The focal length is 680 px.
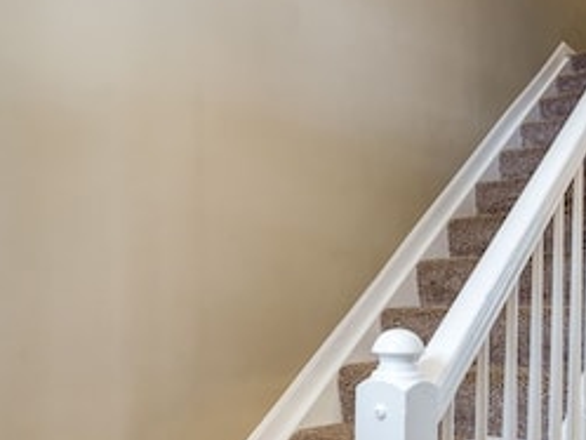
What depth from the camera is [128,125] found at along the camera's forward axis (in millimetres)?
1737

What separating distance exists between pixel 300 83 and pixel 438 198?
0.76 metres

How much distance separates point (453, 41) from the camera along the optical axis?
2.81 metres

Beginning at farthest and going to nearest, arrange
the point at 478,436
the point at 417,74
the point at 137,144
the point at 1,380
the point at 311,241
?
the point at 417,74 > the point at 311,241 > the point at 137,144 > the point at 1,380 > the point at 478,436

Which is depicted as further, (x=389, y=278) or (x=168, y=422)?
(x=389, y=278)

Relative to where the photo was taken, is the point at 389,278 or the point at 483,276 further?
the point at 389,278

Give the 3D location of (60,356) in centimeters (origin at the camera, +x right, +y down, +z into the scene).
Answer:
(-49, 30, 155)

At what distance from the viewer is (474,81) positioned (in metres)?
2.90

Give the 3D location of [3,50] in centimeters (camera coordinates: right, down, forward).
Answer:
(-56, -33, 156)

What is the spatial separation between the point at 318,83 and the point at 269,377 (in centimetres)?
93

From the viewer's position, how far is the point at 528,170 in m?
2.76

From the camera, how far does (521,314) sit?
2.07 m

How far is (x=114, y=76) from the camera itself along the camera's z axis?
1.73 meters

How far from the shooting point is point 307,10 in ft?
7.33

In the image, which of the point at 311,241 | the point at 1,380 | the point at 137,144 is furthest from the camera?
the point at 311,241

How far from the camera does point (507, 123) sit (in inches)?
119

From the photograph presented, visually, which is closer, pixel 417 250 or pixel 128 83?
pixel 128 83

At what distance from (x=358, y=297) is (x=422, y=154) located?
0.67 metres

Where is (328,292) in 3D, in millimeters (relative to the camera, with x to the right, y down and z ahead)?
(120, 235, 2160)

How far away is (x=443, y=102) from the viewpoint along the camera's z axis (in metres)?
2.71

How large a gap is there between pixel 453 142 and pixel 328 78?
2.37 ft

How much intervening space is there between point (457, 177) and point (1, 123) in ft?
5.58

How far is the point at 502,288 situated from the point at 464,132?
1890 millimetres
